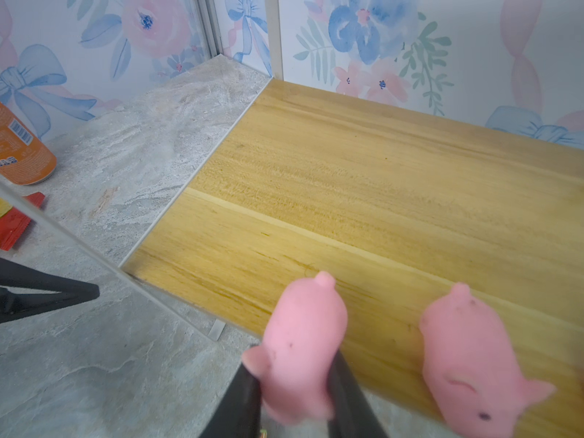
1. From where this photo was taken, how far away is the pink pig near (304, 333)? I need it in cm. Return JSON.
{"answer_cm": 8.1}
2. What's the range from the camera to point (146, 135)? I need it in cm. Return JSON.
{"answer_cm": 44.5}
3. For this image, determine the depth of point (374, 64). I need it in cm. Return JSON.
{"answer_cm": 41.7}
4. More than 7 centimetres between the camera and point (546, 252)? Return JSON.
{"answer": true}
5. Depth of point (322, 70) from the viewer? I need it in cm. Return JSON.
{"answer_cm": 48.9}
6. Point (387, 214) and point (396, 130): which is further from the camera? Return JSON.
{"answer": "point (396, 130)"}
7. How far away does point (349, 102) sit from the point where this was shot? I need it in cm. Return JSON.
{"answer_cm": 21.3}
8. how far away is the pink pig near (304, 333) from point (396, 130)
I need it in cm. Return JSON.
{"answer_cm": 16.9}
